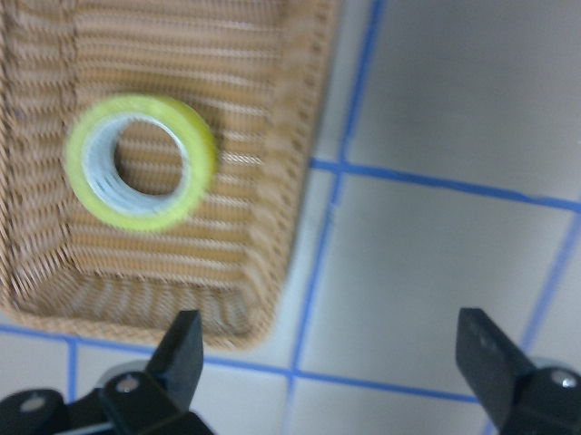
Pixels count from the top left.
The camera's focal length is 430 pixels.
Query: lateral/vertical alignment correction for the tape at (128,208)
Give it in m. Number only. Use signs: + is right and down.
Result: [-0.16, +0.00]
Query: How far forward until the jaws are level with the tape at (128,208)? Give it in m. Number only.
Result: 0.21
